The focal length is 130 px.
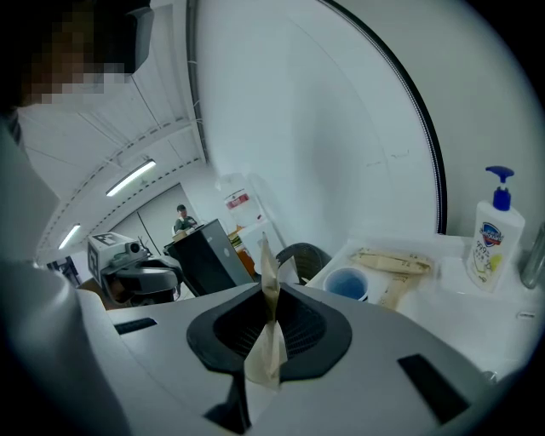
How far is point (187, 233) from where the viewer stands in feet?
2.74

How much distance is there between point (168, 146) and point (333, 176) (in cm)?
301.8

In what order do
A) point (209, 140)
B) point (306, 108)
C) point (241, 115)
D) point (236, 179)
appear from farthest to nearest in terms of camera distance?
point (209, 140) > point (236, 179) > point (241, 115) > point (306, 108)

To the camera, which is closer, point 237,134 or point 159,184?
point 237,134

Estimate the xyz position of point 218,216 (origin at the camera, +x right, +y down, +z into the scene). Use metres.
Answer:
(-1.528, -0.013, 3.413)

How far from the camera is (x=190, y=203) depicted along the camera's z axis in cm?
320.0

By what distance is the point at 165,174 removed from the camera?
2.82 meters

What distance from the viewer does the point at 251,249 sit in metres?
0.97

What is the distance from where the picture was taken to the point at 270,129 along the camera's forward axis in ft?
1.70

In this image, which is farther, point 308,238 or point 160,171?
point 160,171

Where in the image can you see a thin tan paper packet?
(267,337)

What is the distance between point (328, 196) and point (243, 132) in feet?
2.27

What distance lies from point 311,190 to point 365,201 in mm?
229

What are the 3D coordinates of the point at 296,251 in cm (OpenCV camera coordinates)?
(15.4, 22.7, 82.1)

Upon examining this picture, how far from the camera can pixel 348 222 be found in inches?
16.53

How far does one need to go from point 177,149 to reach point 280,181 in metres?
2.90

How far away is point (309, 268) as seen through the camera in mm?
740

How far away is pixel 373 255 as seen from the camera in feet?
0.95
